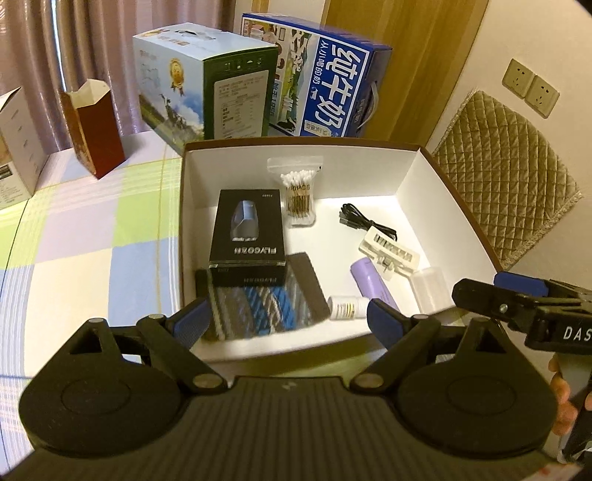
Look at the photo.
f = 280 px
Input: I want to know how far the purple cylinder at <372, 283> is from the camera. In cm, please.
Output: 32.8cm.
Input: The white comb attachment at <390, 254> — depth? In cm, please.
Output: 35.1cm.
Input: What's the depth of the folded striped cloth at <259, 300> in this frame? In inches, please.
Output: 11.6in.
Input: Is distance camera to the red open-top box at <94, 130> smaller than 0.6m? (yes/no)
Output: Yes.
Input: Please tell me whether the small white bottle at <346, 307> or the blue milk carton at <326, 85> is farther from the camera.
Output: The blue milk carton.
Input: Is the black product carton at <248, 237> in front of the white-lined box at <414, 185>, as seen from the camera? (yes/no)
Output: Yes.
